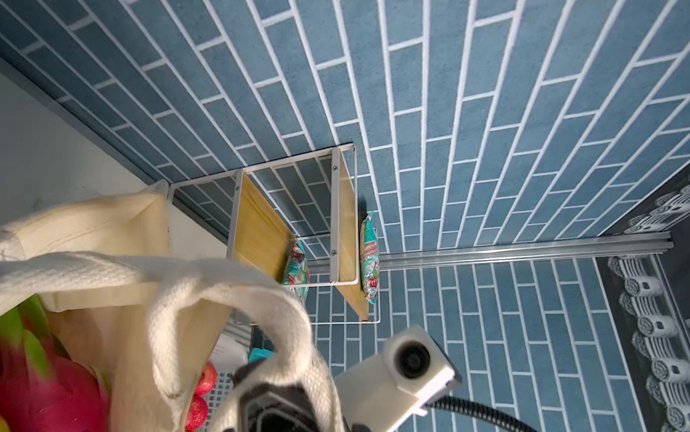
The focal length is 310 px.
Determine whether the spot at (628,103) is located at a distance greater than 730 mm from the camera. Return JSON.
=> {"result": false}
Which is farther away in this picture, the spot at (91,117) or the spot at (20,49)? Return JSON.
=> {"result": "spot at (91,117)"}
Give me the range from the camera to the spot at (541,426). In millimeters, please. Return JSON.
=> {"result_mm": 690}
